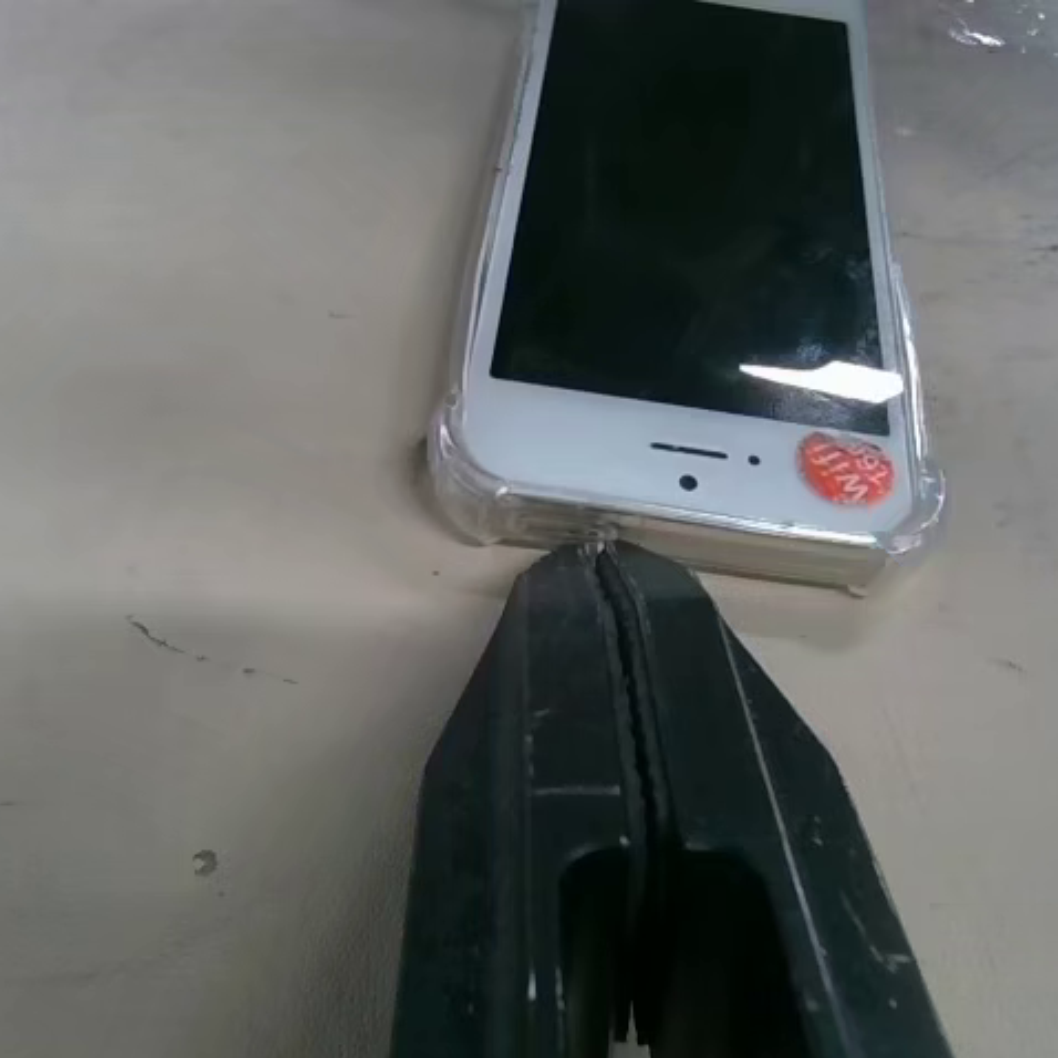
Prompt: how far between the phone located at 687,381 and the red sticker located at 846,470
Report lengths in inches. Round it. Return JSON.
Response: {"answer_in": 1}

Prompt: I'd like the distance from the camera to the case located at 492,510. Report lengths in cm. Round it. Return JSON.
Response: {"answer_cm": 10}

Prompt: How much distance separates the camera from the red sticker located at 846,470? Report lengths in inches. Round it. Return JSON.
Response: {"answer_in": 4}

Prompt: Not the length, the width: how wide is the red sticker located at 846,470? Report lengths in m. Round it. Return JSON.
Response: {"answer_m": 0.01}

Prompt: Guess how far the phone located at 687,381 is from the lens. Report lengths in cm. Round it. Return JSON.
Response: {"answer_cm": 11}

